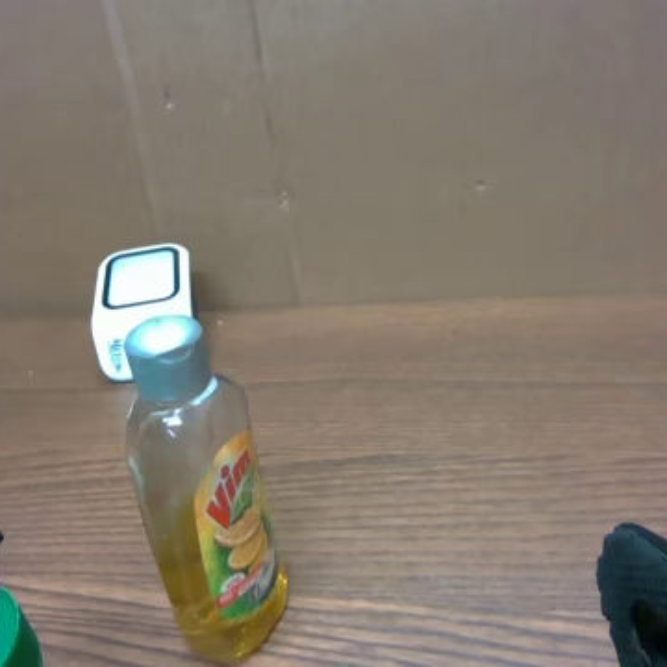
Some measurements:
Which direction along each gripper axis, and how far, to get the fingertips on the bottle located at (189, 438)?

Move the gripper 50 millimetres to the left, 67 millimetres down and 128 millimetres forward.

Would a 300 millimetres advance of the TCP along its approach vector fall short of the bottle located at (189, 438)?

No

